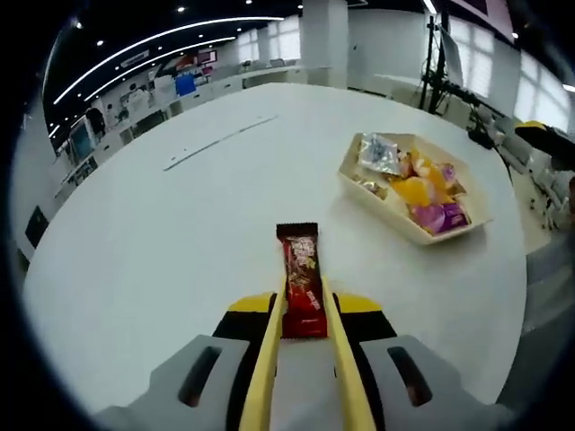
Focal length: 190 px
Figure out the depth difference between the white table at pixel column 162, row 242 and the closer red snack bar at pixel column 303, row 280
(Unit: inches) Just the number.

1.6

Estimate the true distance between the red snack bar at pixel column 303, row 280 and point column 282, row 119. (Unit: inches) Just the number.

15.0

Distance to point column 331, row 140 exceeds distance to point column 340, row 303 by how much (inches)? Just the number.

8.8

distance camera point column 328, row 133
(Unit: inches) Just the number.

13.2

